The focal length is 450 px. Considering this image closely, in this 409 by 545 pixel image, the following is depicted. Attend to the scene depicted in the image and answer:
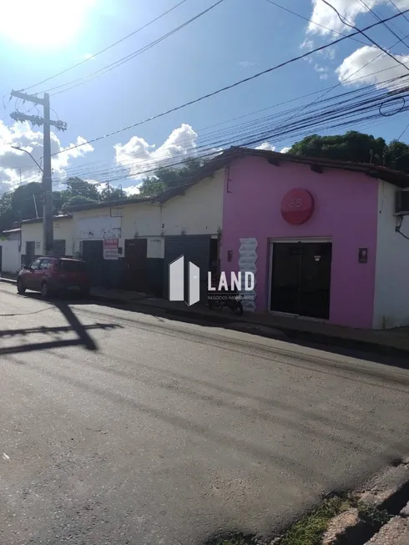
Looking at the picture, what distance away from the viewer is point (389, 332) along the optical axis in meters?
10.8

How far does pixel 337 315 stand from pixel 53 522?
10.1 meters

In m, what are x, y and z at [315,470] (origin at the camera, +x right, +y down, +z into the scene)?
(0.92, 1.64, 3.70)

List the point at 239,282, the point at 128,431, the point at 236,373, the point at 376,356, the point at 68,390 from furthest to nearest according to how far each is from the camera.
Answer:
the point at 239,282 > the point at 376,356 > the point at 236,373 > the point at 68,390 > the point at 128,431

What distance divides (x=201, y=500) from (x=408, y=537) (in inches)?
53.7

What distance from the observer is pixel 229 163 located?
1462 centimetres

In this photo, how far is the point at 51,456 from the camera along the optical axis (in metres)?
3.71

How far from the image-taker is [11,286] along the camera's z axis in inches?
854

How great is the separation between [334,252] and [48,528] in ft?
34.0

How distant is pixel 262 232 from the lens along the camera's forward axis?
1366cm

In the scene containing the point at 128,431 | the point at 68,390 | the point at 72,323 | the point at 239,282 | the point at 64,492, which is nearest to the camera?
the point at 64,492

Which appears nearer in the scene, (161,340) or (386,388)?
(386,388)

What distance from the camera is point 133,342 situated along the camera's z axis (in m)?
8.66

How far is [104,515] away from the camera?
2.90 m

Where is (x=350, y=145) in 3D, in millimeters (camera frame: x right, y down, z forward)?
(7960, -6894, 24234)

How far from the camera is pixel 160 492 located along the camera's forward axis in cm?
321

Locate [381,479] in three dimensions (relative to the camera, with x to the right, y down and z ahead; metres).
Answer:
(1.44, 1.68, 3.62)

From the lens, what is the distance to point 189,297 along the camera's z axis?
632 inches

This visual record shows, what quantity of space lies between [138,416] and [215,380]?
1739 mm

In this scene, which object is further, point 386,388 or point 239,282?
point 239,282

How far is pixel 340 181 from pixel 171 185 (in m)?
26.2

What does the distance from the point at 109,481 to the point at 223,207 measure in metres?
12.3
